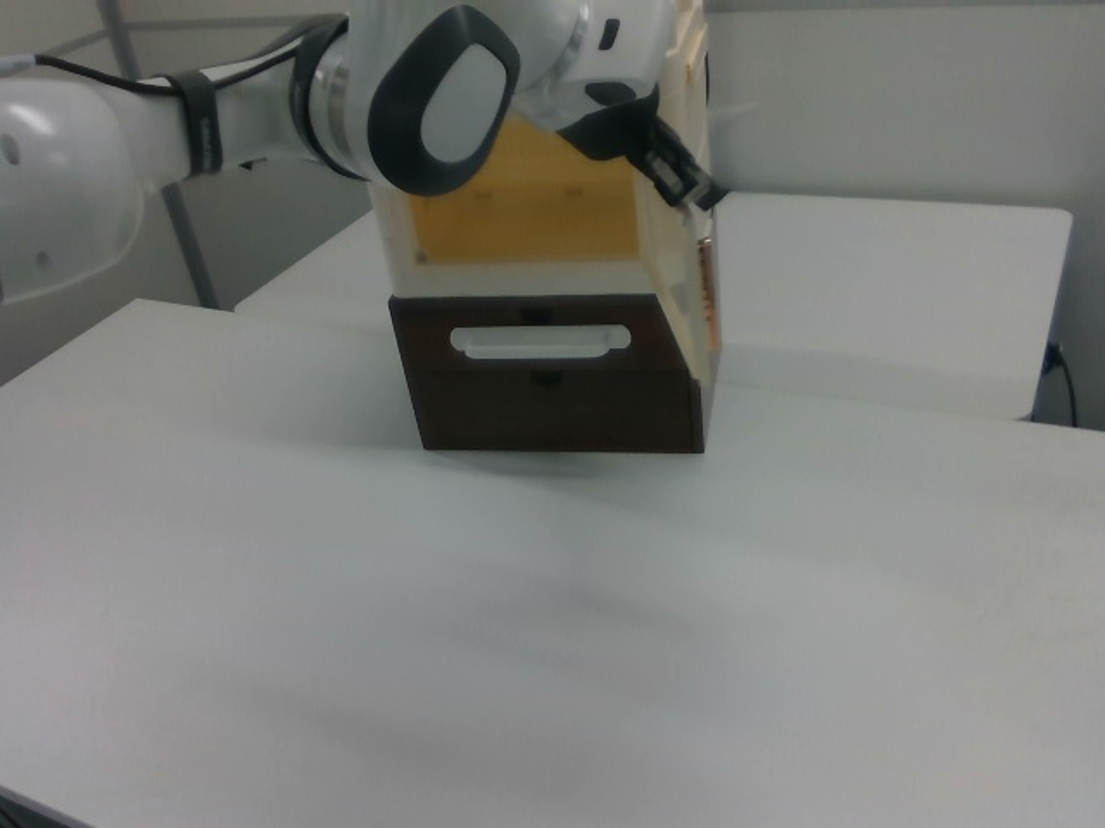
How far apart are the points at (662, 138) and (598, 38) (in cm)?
11.1
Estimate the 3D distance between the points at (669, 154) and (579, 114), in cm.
9.1
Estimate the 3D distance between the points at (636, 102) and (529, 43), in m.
0.103
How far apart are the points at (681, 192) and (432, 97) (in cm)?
22.5
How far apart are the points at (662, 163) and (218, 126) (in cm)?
30.7
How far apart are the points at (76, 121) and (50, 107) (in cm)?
1.3
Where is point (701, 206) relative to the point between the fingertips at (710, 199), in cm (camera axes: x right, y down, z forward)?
-0.8, 0.7, -0.6
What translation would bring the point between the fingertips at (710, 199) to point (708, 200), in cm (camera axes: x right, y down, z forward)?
-0.4, 0.5, -1.5
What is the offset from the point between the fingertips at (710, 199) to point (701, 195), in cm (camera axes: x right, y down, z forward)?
-1.1, 0.2, -2.5
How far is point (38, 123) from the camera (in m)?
0.498
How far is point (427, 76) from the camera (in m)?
0.607
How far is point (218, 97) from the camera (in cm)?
65.5
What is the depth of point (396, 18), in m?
0.604
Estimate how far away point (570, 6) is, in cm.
66.6
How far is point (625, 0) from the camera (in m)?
0.673
